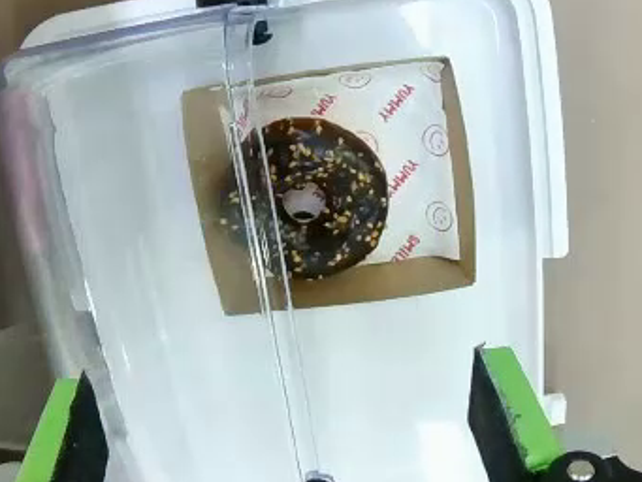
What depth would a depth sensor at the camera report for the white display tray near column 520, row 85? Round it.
It's roughly 36 centimeters from the lens.
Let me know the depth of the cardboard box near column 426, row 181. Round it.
39 centimeters, roughly.
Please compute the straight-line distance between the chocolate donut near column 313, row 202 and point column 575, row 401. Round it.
It's about 24 centimeters.
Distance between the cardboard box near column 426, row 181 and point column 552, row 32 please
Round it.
My estimate is 11 centimeters.
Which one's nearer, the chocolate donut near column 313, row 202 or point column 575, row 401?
The chocolate donut near column 313, row 202 is closer to the camera.
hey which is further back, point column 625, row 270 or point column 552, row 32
I think point column 625, row 270.
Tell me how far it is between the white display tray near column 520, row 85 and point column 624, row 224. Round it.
They're about 12 centimeters apart.
